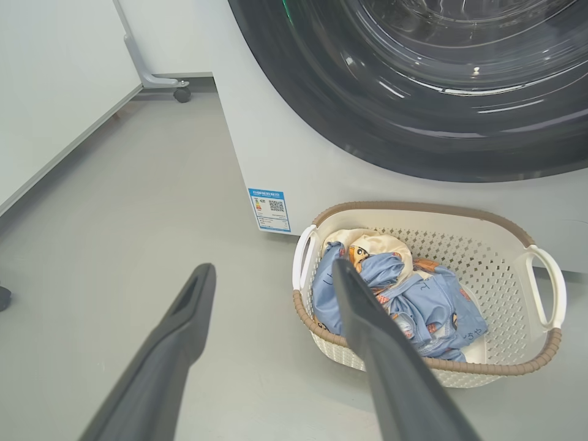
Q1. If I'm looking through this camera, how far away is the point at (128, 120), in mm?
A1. 1076 millimetres.

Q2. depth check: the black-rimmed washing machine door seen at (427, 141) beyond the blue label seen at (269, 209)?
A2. No.

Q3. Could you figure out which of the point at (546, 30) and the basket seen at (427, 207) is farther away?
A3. The basket seen at (427, 207).

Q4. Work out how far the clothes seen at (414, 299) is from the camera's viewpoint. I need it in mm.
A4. 418 millimetres.

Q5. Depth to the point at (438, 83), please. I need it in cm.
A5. 34.6 centimetres.

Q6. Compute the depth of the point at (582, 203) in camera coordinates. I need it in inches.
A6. 15.7 inches.

